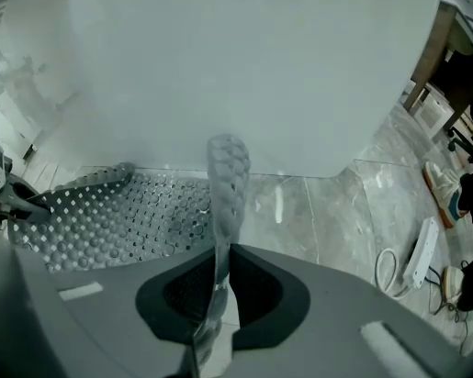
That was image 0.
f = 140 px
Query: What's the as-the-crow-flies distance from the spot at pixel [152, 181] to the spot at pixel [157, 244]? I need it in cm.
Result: 17.2 cm.
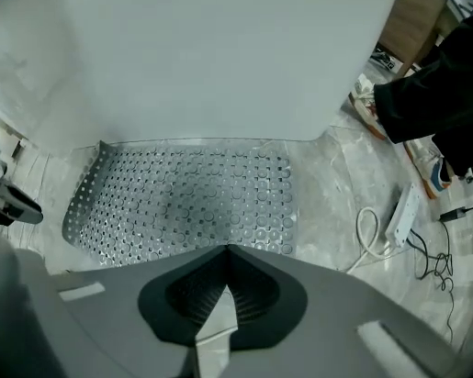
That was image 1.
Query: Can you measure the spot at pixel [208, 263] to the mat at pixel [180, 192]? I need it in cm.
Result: 25.9 cm.
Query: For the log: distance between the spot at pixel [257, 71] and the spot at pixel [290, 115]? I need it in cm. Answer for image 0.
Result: 8.2 cm.
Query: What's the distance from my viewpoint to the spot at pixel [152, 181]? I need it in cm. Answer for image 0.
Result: 35.0 cm.
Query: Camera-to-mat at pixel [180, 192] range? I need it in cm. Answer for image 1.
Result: 31.1 cm.
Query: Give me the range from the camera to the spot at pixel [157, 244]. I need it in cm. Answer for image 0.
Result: 27.7 cm.
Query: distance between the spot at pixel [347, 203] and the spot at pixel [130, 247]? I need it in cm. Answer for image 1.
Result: 54.1 cm.
